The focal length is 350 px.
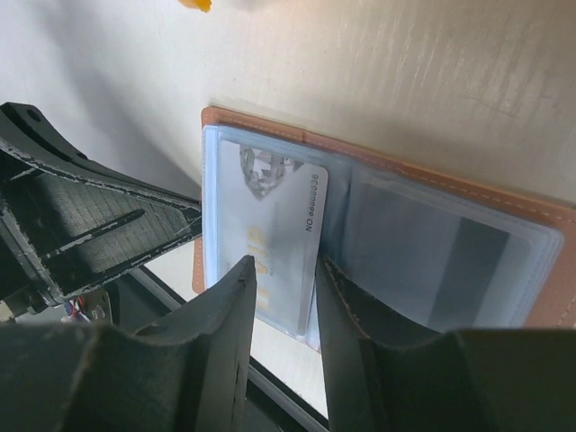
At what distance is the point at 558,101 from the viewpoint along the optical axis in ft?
0.29

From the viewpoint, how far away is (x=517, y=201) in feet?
0.33

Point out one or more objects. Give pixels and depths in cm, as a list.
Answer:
- partly sleeved credit card [270,207]: 15.4 cm

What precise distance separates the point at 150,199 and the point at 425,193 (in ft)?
0.42

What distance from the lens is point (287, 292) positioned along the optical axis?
0.543ft

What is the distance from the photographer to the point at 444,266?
11.9 centimetres

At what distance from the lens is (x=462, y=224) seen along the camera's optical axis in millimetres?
110

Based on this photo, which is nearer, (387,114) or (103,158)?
(387,114)

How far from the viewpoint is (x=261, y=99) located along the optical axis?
0.14 meters

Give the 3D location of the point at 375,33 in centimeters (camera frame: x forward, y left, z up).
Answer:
(10.9, -2.7, 5.8)

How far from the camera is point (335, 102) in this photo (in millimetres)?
125

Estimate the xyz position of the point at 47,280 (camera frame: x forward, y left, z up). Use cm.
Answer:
(16.4, 11.4, -2.8)

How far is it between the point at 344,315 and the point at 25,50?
0.33 meters

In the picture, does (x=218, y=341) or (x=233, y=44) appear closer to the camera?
(x=218, y=341)

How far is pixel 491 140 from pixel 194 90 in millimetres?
131

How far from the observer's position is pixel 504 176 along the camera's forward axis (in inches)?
3.93

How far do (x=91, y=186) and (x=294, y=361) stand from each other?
137mm

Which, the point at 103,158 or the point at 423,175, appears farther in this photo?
the point at 103,158
